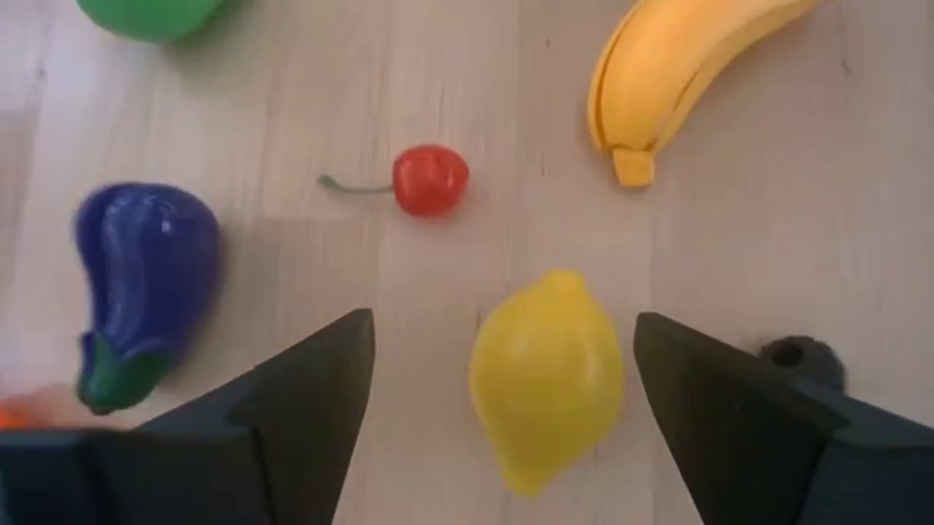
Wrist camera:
Question: To slide the banana toward the centre of the photo, which side of it should you push on, left or right?
Answer: Right

Question: If the banana and the red cherry located at <429, 168> were packed in a box in reverse order from how the photo shows them, which side would the banana be on, left or right?
Answer: Left

Question: If objects in the photo were listed from top to bottom, which of the banana or the yellow lemon would come earlier?
Answer: The banana

